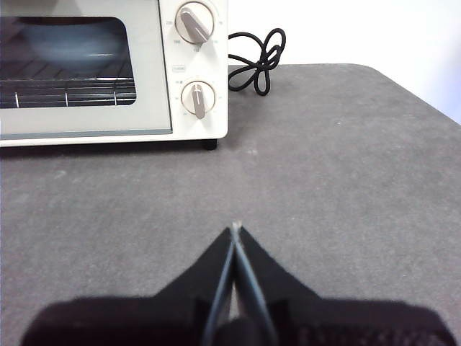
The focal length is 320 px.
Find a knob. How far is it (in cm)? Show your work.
Location: (194, 17)
Opposite edges: (176, 23), (213, 23)
Span in the image = 213 - 176 = 37 px
True span ≈ 3.5 cm
Distance = focal length × true span / span in the image = 320 × 3.5 / 37 = 30.3 cm
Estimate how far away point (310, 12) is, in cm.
69.8
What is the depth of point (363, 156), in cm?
41.7
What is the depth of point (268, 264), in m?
0.097
